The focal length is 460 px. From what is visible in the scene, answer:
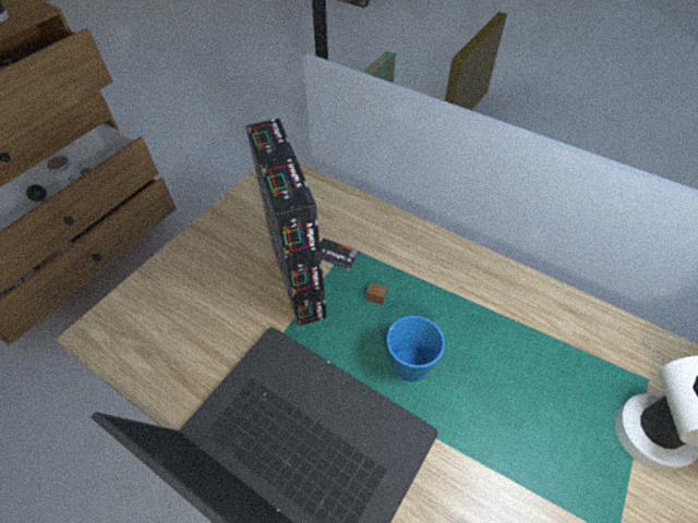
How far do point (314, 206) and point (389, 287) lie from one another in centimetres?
32.9

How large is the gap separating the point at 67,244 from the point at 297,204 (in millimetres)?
1258

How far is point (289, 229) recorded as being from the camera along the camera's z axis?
641 millimetres

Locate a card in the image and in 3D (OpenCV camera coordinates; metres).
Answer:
(337, 253), at (-0.024, -0.017, 0.952)

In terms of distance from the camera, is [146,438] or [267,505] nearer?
[146,438]

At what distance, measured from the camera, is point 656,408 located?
67.0 centimetres

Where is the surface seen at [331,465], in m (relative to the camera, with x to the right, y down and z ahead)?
(-0.027, 0.305, 0.691)

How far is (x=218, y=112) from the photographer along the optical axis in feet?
7.826

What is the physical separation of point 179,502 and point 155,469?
3.081 feet

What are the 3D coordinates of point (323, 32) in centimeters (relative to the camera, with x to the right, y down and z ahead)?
(-11.8, -105.9, 213.7)

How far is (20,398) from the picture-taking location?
4.832 feet

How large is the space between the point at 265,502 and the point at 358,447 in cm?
15.4

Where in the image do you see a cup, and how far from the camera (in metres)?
(414, 347), 0.811 metres

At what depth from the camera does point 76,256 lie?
4.741ft

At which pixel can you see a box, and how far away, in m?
(289, 219), 0.626 m

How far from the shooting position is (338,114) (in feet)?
3.817

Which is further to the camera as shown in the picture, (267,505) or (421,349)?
(421,349)

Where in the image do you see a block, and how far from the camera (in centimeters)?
[376, 293], 86.0 centimeters

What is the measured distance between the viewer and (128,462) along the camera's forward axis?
1352 millimetres

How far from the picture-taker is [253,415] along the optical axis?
738 millimetres

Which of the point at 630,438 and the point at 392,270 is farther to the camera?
the point at 392,270
